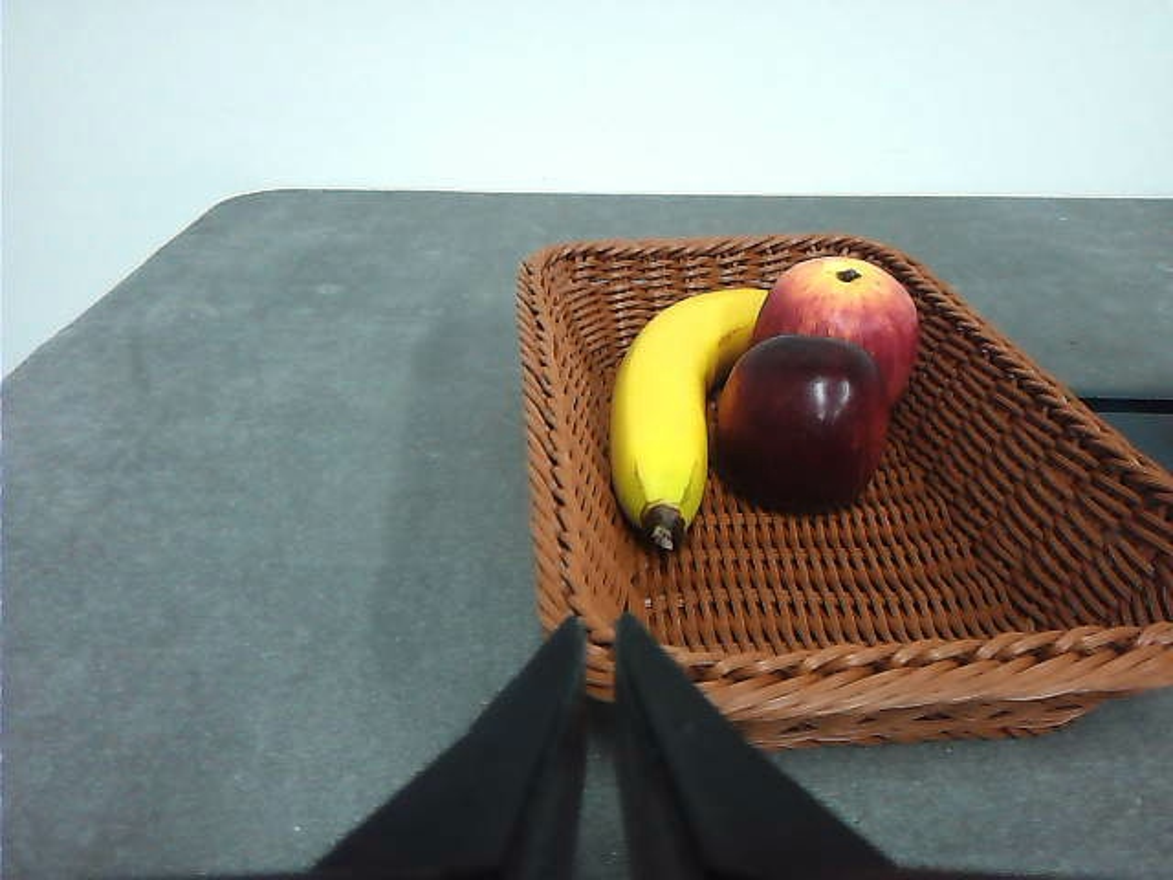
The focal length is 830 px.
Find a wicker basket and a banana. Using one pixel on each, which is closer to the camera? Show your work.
Wicker basket: at (986, 596), depth ≈ 28.7 cm
Banana: at (686, 349), depth ≈ 35.3 cm
Comparison: 28.7 < 35.3
Closer: wicker basket
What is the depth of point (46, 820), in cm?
22.2
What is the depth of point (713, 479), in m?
0.336
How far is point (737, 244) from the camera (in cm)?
42.8
